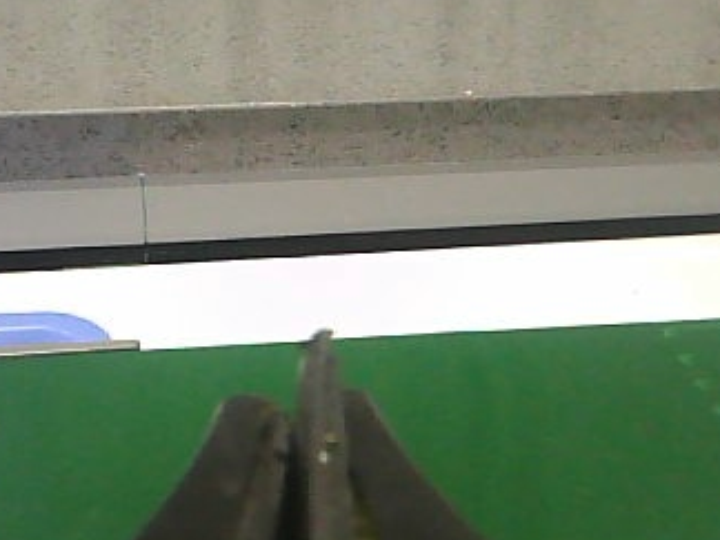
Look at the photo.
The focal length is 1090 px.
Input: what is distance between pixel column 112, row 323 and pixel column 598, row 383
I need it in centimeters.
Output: Close to 25.8 centimetres.
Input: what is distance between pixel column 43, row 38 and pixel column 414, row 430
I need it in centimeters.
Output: Close to 37.7 centimetres.
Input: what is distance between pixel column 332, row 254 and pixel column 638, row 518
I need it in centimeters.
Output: Close to 29.5 centimetres.
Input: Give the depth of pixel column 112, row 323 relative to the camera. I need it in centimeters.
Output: 55.6 centimetres, roughly.
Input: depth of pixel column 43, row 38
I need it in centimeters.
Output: 63.6 centimetres, roughly.
